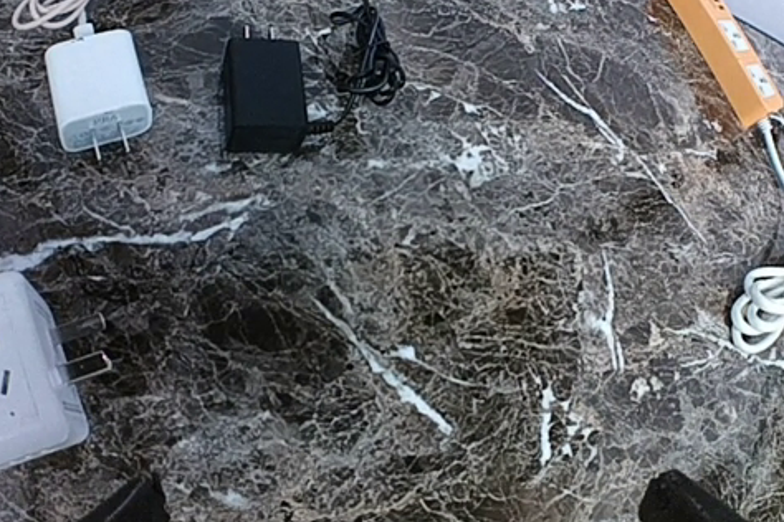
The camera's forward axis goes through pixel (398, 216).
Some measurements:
Can you work out the 3D position of the black adapter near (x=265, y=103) relative to the camera? Please use x right, y down, z forward and give the numbers in mm.
=> -58, -50, 239
